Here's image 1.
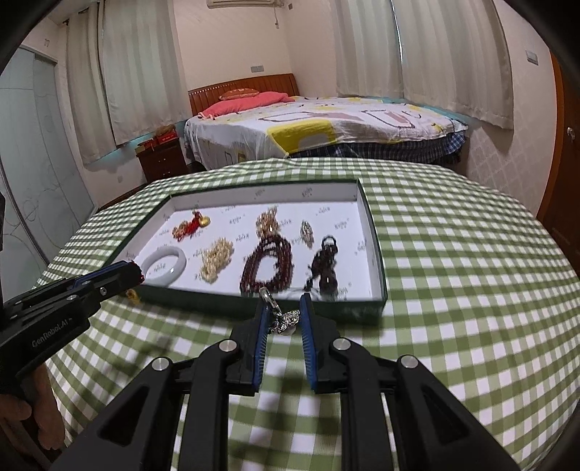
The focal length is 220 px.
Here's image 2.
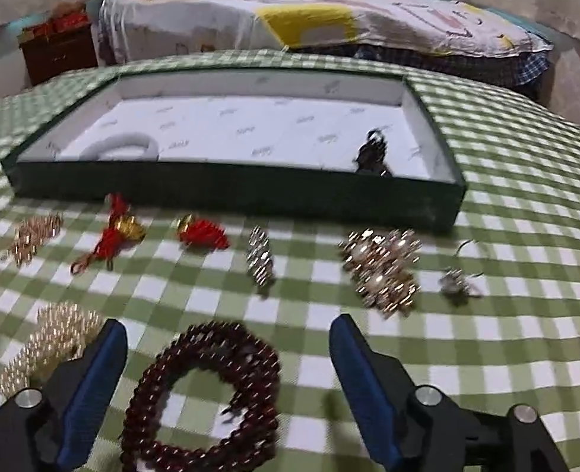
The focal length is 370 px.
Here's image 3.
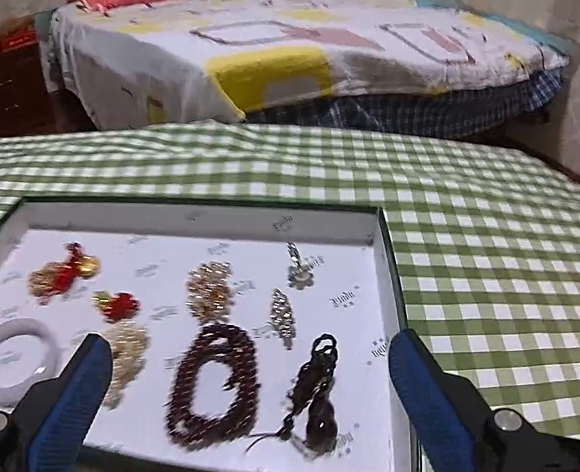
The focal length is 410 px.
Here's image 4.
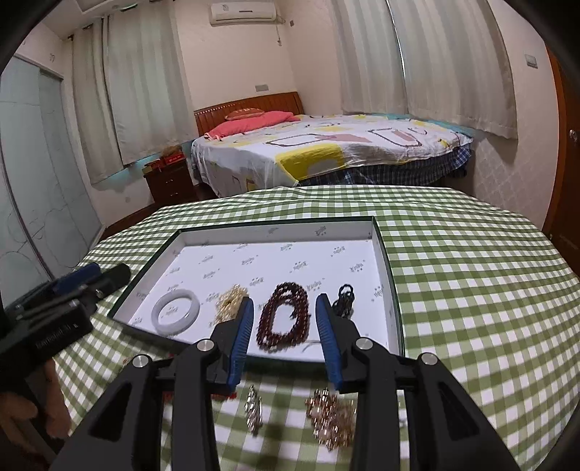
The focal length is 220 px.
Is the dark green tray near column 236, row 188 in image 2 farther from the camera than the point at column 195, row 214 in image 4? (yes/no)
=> no
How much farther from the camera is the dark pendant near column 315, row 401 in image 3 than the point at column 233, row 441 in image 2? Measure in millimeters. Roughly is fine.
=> 97 millimeters
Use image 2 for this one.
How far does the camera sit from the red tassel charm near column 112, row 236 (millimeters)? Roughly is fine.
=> approx. 190 millimeters
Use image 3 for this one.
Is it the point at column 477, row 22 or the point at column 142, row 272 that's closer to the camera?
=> the point at column 142, row 272
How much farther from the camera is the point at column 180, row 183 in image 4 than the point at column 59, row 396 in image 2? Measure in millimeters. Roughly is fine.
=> 1919 millimeters
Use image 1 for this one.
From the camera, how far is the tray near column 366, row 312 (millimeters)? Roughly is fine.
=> approx. 151 millimeters
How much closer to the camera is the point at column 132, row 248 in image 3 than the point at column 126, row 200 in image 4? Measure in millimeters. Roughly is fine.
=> 1728 millimeters
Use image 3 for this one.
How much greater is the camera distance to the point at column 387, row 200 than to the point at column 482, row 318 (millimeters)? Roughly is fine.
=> approx. 111 millimeters
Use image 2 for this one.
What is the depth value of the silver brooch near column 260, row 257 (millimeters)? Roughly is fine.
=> approx. 187 millimeters
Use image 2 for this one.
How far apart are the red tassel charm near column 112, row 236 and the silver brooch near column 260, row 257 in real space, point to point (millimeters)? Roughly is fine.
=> approx. 86 millimeters
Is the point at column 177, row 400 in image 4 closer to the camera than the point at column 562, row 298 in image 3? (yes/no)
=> yes
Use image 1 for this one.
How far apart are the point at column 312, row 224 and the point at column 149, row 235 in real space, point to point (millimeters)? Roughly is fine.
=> approx. 258 millimeters
